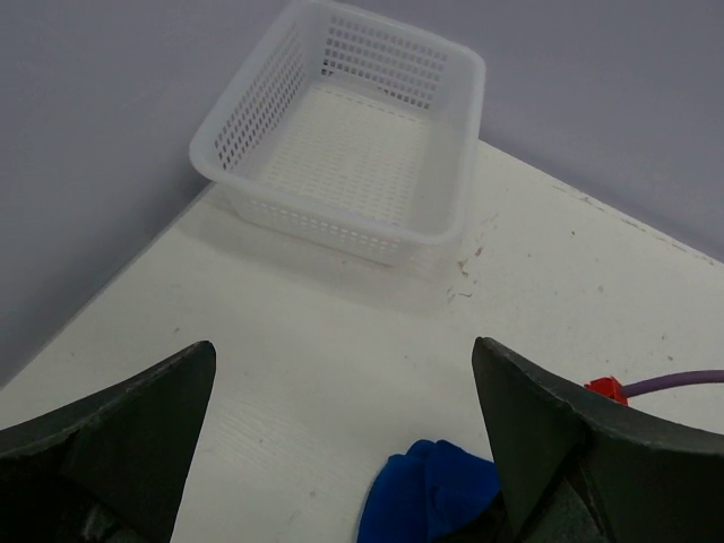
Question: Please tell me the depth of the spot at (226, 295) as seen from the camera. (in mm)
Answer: About 442 millimeters from the camera.

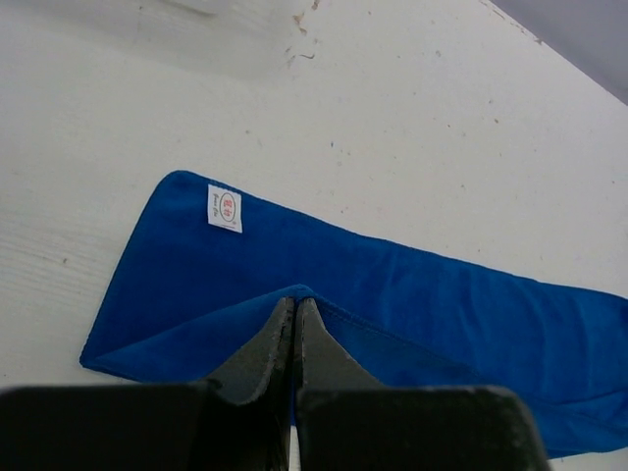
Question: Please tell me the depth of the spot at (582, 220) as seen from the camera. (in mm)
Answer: About 497 millimeters from the camera.

